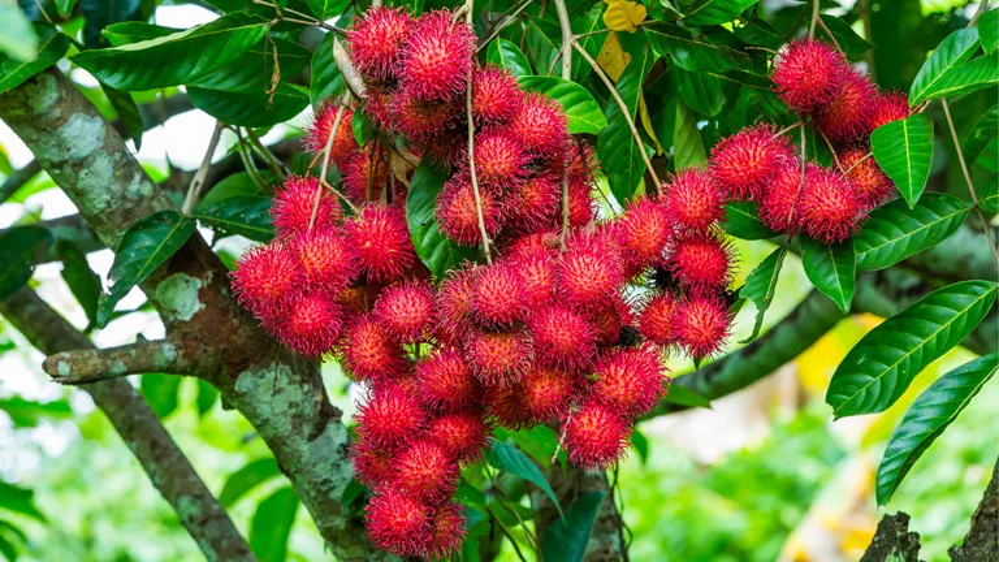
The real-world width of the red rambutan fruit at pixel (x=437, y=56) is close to 4 cm.
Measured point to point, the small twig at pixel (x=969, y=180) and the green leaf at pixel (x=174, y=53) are 51 cm apart.
